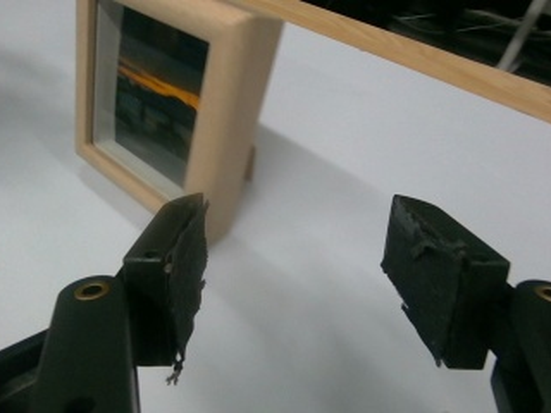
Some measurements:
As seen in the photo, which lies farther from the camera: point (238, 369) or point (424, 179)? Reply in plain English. Point (424, 179) is the more distant one.
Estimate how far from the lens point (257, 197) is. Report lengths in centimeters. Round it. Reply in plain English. Its depth is about 24 centimeters.
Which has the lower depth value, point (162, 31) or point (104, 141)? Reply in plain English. That would be point (162, 31).
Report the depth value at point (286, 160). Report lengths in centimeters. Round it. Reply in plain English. Roughly 27 centimeters from the viewpoint.
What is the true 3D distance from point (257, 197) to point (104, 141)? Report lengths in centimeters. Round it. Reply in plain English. Approximately 10 centimeters.
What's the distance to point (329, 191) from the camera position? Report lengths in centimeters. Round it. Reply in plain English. About 25 centimeters.
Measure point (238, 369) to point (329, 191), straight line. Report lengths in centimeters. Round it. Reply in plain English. It's about 12 centimeters.
